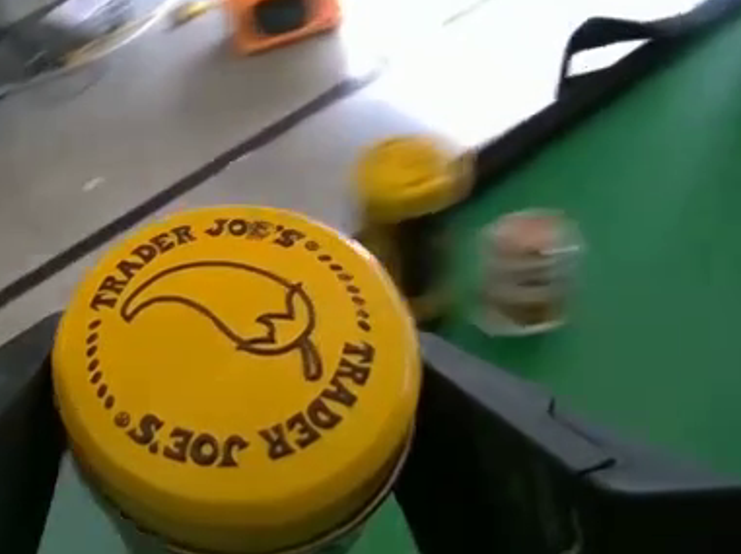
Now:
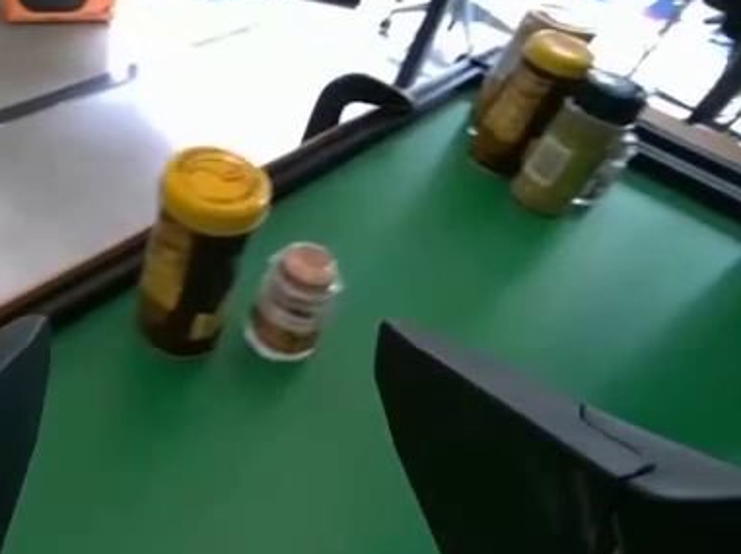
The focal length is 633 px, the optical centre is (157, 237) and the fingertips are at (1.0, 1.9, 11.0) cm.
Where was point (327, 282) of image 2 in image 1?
[545, 246]
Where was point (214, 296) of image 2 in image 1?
[418, 281]
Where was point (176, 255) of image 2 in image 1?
[388, 247]
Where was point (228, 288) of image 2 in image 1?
[438, 271]
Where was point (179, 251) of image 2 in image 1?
[388, 243]
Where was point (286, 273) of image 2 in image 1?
[499, 245]
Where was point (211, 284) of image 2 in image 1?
[414, 270]
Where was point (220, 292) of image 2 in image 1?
[424, 276]
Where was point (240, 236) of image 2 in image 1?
[425, 217]
